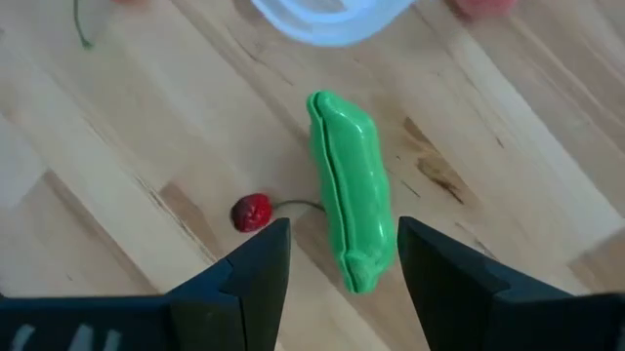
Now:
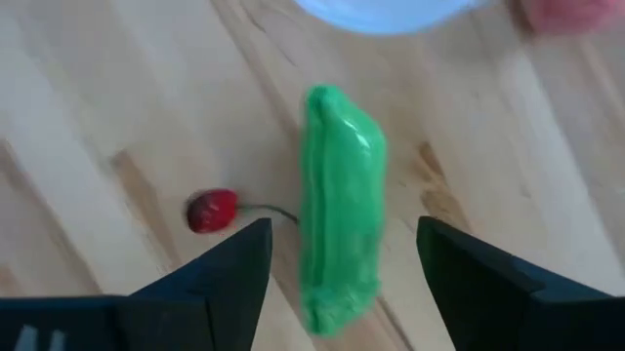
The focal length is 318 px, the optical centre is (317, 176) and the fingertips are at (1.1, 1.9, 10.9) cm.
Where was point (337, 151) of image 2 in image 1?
[339, 139]
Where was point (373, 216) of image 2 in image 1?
[381, 186]
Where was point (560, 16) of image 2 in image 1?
[483, 2]
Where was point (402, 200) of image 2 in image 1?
[401, 171]
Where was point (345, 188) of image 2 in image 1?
[354, 167]
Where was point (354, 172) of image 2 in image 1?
[357, 152]
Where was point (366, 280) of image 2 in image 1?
[386, 239]
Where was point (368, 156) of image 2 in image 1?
[364, 138]
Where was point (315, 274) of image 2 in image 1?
[345, 241]
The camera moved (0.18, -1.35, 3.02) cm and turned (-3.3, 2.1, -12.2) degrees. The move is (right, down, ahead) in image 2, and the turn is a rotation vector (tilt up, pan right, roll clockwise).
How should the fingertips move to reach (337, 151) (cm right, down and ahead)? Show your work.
Same point in image 1: (339, 139)
Lens distortion: small
Without the rotation = (339, 139) rotated by (3.3, -2.1, 12.2) degrees = (337, 125)
Parallax in y = 125 - 151 = -26 px
Pixels from centre = 125 - 176 = -51 px
Depth = (focal length * move down - pixels from centre * move ahead) / parallax = (318 * (-1.35) - (-51) * 3.02) / (-26) = (-429.3 - (-154.02)) / (-26) = -275.28 / (-26) = 10.6 cm
Right of the camera = (x - centre x) * depth / focal length = (337 - 317) * 10.6 / 318 = 0.7 cm
Down from the camera = (y - centre y) * depth / focal length = (151 - 176) * 10.6 / 318 = -0.8 cm
Offset = (right, down, depth) - fingertips = (0.7, -0.8, 10.6) - (1.1, 1.9, 10.9) = (-0.4, -2.7, -0.3) cm
Is that point where the fingertips would close? no
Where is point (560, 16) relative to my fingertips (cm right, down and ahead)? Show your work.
Same point in image 1: (483, 2)
Lens distortion: small
Without the rotation = (483, 2) rotated by (3.3, -2.1, 12.2) degrees = (508, 20)
Parallax in x = 508 - 560 = -52 px
Pixels from centre = 508 - 317 = 191 px
Depth = (focal length * move right - pixels from centre * move ahead) / parallax = (318 * 0.18 - 191 * 3.02) / (-52) = (57.24 - 576.82) / (-52) = -519.58 / (-52) = 10.0 cm
Right of the camera = (x - centre x) * depth / focal length = (560 - 317) * 10.0 / 318 = 7.6 cm
Down from the camera = (y - centre y) * depth / focal length = (16 - 176) * 10.0 / 318 = -5.0 cm
Offset = (right, down, depth) - fingertips = (7.6, -5.0, 10.0) - (1.1, 1.9, 10.9) = (6.5, -6.9, -0.9) cm
Is that point where the fingertips would close? no
